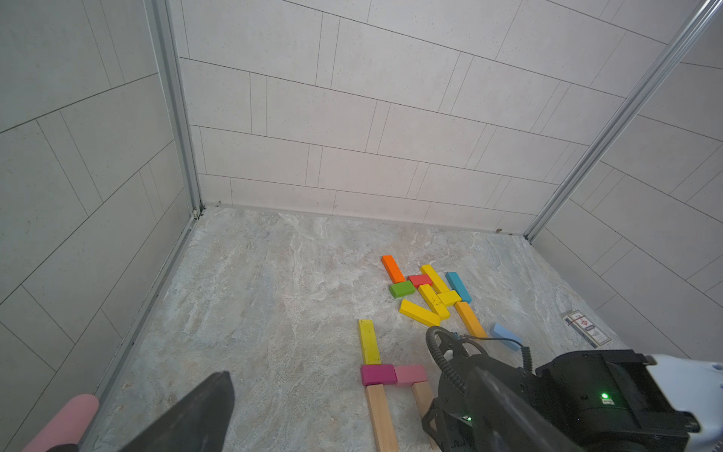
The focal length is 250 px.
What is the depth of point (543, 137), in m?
0.736
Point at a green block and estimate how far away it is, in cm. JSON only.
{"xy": [400, 289], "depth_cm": 58.3}
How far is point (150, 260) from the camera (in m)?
0.515
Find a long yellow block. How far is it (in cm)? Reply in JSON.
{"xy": [440, 287], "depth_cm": 62.1}
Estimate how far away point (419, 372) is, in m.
0.452
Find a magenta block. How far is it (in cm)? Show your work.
Pixel: (377, 374)
Opposite edges: (361, 375), (395, 373)
Span in the image = sqrt((395 - 361)^2 + (375 - 373)^2) = 34 px
True span: about 6.2 cm
Depth = focal length * true span / span in the image = 250 * 6.2 / 34 = 45.6 cm
